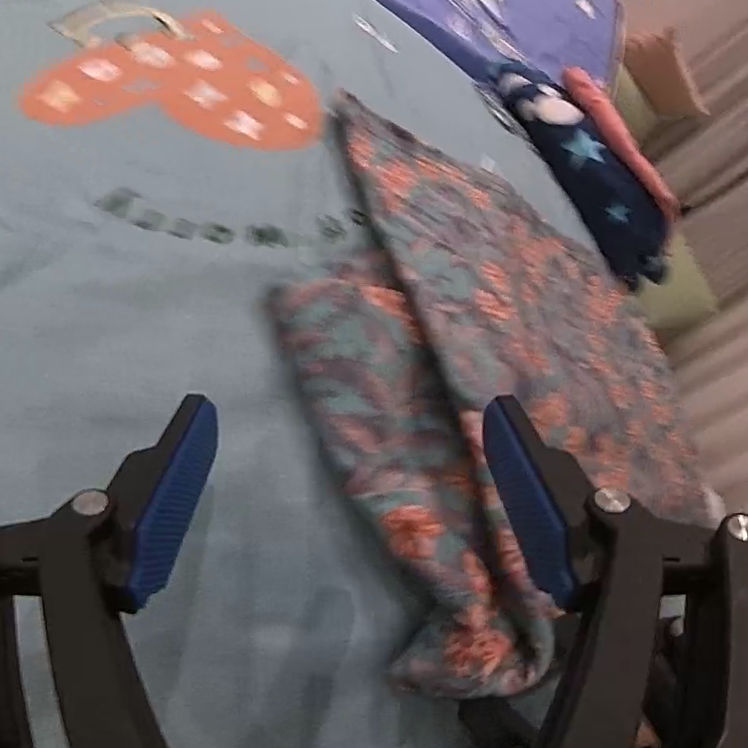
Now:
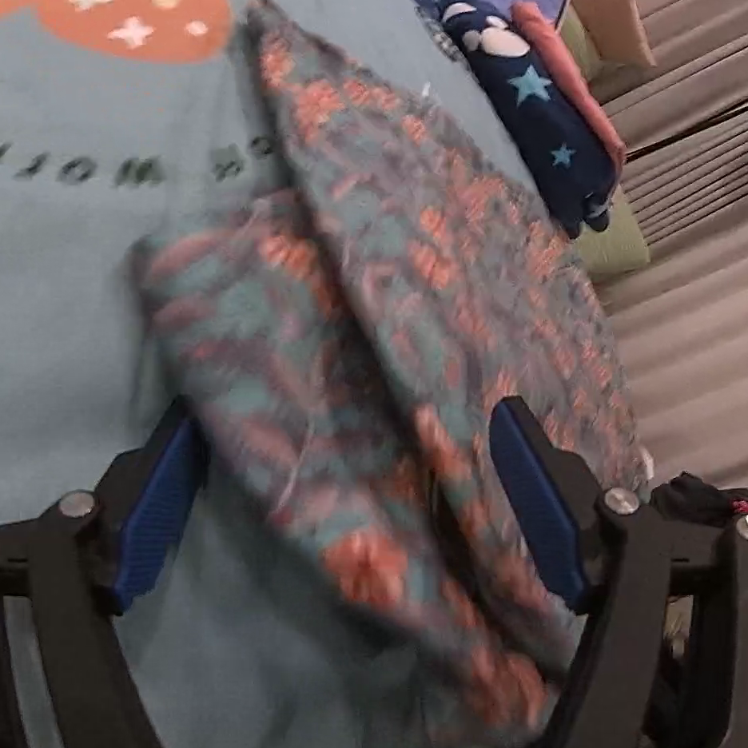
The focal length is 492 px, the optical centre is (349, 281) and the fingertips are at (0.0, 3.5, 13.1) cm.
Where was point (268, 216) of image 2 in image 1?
[365, 269]
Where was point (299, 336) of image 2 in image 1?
[389, 359]
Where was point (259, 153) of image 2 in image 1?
[354, 221]
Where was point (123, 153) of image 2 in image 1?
[252, 221]
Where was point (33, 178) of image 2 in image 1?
[182, 238]
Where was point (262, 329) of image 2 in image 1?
[361, 353]
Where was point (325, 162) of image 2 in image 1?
[405, 227]
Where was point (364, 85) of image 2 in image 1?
[434, 164]
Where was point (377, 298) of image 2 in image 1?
[445, 329]
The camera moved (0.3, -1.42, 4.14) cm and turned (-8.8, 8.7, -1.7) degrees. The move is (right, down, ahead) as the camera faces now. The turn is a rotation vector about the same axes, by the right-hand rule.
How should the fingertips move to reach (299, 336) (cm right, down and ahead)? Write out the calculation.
Same point in image 1: (389, 359)
Lens distortion: small
Corrected for the turn = (389, 359) rotated by (8.8, -8.7, 1.7) degrees = (313, 283)
Disparity in y = 283 - 336 = -53 px
Pixels from centre = 283 - 281 = 2 px
Depth = (focal length * move down - pixels from centre * move ahead) / disparity = (492 * (-1.42) - 2 * 4.14) / (-53) = (-698.64 - 8.28) / (-53) = -706.92 / (-53) = 13.3 cm
Right of the camera = (x - centre x) * depth / focal length = (299 - 349) * 13.3 / 492 = -1.4 cm
Down from the camera = (y - centre y) * depth / focal length = (336 - 281) * 13.3 / 492 = 1.5 cm
From the fingertips = (right, down, depth) - fingertips = (-1.4, 1.5, 13.3) - (0.0, 3.5, 13.1) = (-1.4, -2.0, 0.2) cm
Between the fingers? no
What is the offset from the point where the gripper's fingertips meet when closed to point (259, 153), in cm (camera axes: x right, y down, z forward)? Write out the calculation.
Same point in image 1: (354, 221)
Lens distortion: too large to triangulate
Depth ≈ 16.1 cm
Right of the camera ≈ -3.1 cm
Down from the camera ≈ -4.4 cm
From the fingertips = (right, down, depth) - fingertips = (-3.1, -4.4, 16.1) - (0.0, 3.5, 13.1) = (-3.1, -7.9, 3.0) cm
Between the fingers? no
